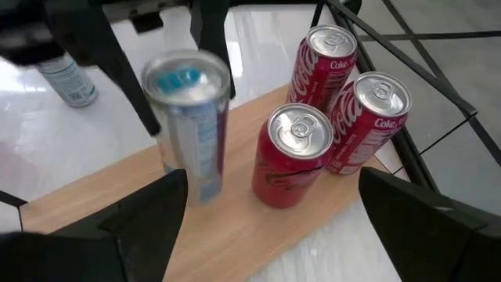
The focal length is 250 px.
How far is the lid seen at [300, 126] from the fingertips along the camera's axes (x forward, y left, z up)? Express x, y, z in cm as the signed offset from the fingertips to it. (10.2, -3.3, 3.1)
